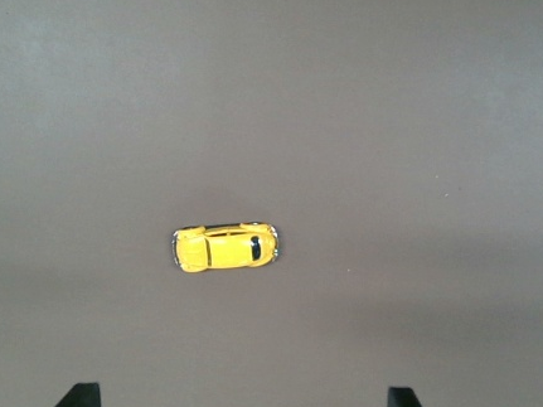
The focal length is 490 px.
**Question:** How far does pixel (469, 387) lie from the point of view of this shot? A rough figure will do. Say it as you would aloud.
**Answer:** Fifty-five centimetres.

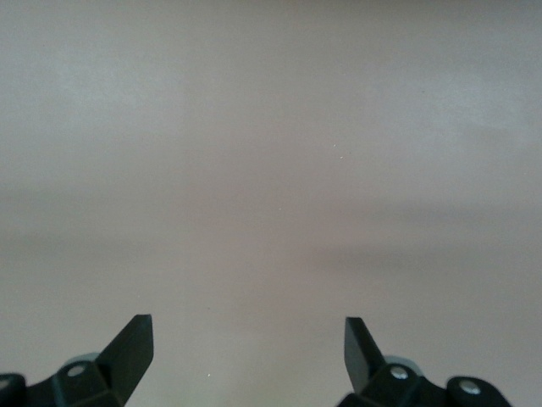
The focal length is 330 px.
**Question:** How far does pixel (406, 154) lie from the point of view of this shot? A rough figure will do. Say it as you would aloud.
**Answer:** Fifty-five centimetres.

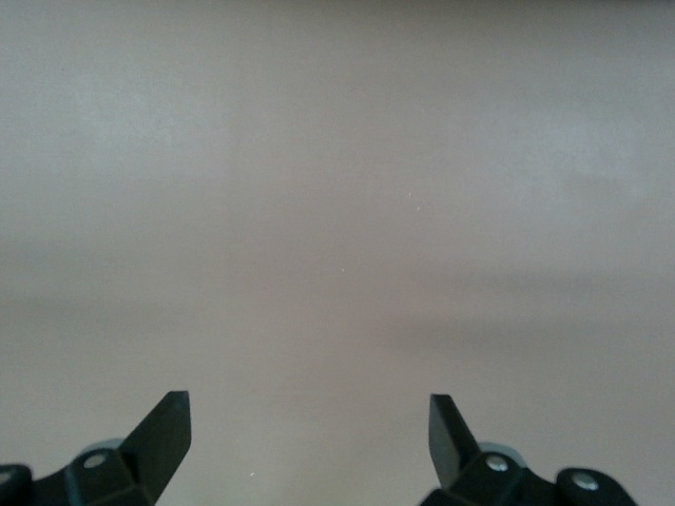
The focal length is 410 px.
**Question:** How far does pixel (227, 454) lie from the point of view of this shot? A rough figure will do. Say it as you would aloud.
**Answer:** Sixty-two centimetres.

